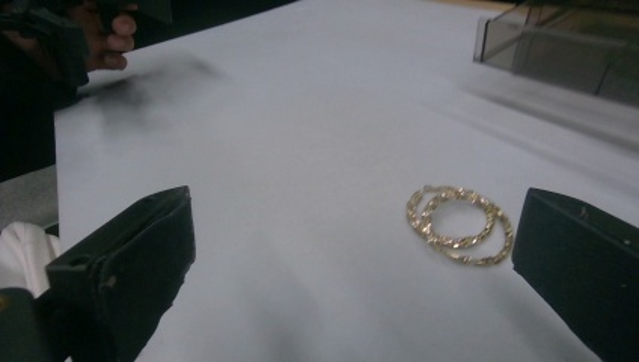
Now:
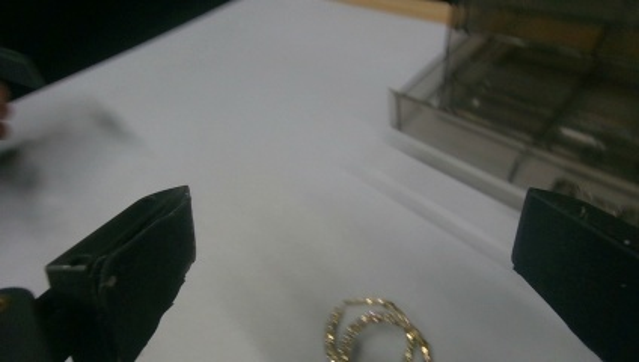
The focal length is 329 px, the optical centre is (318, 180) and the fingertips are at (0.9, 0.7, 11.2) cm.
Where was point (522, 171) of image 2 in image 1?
[609, 78]
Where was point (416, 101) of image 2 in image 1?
[504, 24]
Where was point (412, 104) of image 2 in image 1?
[499, 28]
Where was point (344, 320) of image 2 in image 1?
[423, 201]
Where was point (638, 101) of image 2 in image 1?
out of view
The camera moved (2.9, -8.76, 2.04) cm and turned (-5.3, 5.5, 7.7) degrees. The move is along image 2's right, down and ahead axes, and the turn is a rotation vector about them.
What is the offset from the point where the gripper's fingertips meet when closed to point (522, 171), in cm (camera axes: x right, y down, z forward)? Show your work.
In image 1: (609, 78)
Lens distortion: small
Corrected for the turn = (609, 78) rotated by (5.3, -5.5, -7.7) degrees = (549, 17)
Shift in y = 17 - 171 = -154 px
Pixels from centre = 17 - 180 = -163 px
Depth = (focal length * move down - pixels from centre * move ahead) / shift = (329 * (-8.76) - (-163) * 2.04) / (-154) = (-2882.04 - (-332.52)) / (-154) = -2549.52 / (-154) = 16.6 cm
Right of the camera = (x - centre x) * depth / focal length = (522 - 318) * 16.6 / 329 = 10.3 cm
Down from the camera = (y - centre y) * depth / focal length = (171 - 180) * 16.6 / 329 = -0.5 cm
Offset = (right, down, depth) - fingertips = (10.3, -0.5, 16.6) - (0.9, 0.7, 11.2) = (9.4, -1.2, 5.4) cm
If I closed now, would that point be between the fingertips? no
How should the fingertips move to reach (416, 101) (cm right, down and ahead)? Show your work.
In image 1: (504, 24)
Lens distortion: small
Corrected for the turn = (504, 24) rotated by (5.3, -5.5, -7.7) degrees = (449, -29)
Shift in y = -29 - 101 = -130 px
Pixels from centre = -29 - 180 = -209 px
Depth = (focal length * move down - pixels from centre * move ahead) / shift = (329 * (-8.76) - (-209) * 2.04) / (-130) = (-2882.04 - (-426.36)) / (-130) = -2455.68 / (-130) = 18.9 cm
Right of the camera = (x - centre x) * depth / focal length = (416 - 318) * 18.9 / 329 = 5.6 cm
Down from the camera = (y - centre y) * depth / focal length = (101 - 180) * 18.9 / 329 = -4.5 cm
Offset = (right, down, depth) - fingertips = (5.6, -4.5, 18.9) - (0.9, 0.7, 11.2) = (4.7, -5.2, 7.7) cm
If I closed now, would that point be between the fingertips? no
